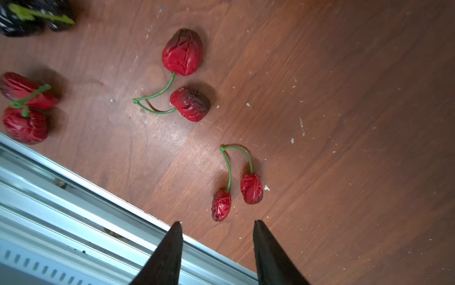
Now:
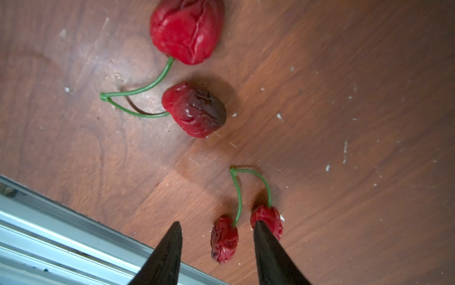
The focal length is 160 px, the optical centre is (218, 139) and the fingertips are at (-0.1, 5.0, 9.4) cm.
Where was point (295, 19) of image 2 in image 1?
[246, 43]
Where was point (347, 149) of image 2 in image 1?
[302, 124]
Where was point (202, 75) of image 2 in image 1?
[194, 82]
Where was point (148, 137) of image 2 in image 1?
[162, 128]
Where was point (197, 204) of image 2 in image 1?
[199, 180]
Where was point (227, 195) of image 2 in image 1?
[221, 170]
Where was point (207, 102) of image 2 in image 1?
[196, 96]
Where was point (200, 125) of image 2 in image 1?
[194, 110]
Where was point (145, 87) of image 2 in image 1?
[158, 92]
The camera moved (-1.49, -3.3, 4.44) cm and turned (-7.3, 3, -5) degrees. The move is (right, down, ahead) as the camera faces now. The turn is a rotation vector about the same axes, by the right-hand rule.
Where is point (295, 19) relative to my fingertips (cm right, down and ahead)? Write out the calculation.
Same point in image 1: (246, 43)
Lens distortion: small
Corrected for the turn = (246, 43) rotated by (7.3, -3, 5) degrees = (249, 17)
Shift in x = 249 − 295 = -46 px
Pixels from centre = 249 − 218 = 31 px
Depth = (focal length × move right − pixels from centre × move ahead) ÷ shift = (160 × (-1.49) − 31 × 4.44) ÷ (-46) = (-238.4 − 137.64) ÷ (-46) = -376.04 ÷ (-46) = 8.2 cm
Right of the camera ≈ 4.0 cm
Down from the camera ≈ -5.7 cm
From the fingertips = (right, down, depth) − fingertips = (4.0, -5.7, 8.2) − (-0.1, 5.0, 9.4) = (4.1, -10.7, -1.2) cm
If I closed now, would that point be between the fingertips? no
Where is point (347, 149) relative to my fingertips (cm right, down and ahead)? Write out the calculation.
Same point in image 1: (302, 124)
Lens distortion: small
Corrected for the turn = (302, 124) rotated by (7.3, -3, 5) degrees = (295, 111)
Shift in x = 295 − 347 = -52 px
Pixels from centre = 295 − 218 = 77 px
Depth = (focal length × move right − pixels from centre × move ahead) ÷ shift = (160 × (-1.49) − 77 × 4.44) ÷ (-52) = (-238.4 − 341.88) ÷ (-52) = -580.28 ÷ (-52) = 11.2 cm
Right of the camera = (x − centre x) × depth ÷ focal length = (347 − 218) × 11.2 ÷ 160 = 9.0 cm
Down from the camera = (y − centre y) × depth ÷ focal length = (149 − 139) × 11.2 ÷ 160 = 0.7 cm
From the fingertips = (right, down, depth) − fingertips = (9.0, 0.7, 11.2) − (-0.1, 5.0, 9.4) = (9.1, -4.3, 1.8) cm
If I closed now, would that point be between the fingertips? no
